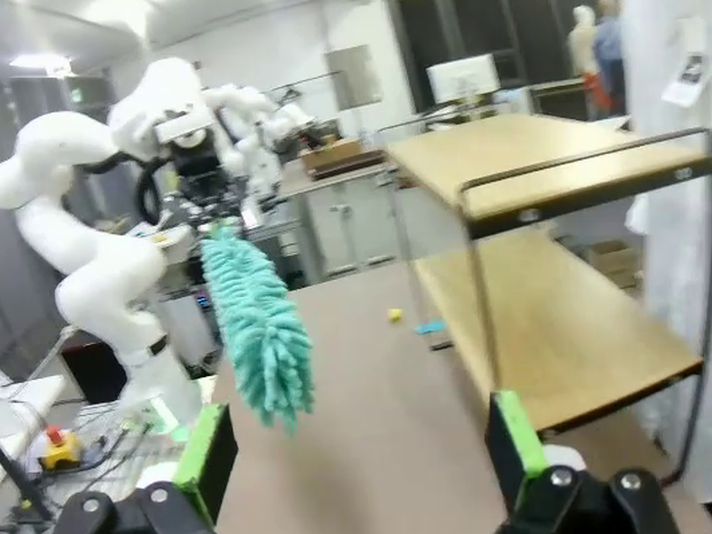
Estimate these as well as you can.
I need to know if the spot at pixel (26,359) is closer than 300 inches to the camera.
Yes

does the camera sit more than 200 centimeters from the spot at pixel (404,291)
No

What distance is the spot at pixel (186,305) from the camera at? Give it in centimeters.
251.1 centimeters

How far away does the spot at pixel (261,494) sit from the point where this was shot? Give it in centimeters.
56.4 centimeters

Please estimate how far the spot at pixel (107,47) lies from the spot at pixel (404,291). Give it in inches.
194.2 inches

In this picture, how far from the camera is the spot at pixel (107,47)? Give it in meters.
4.317 meters

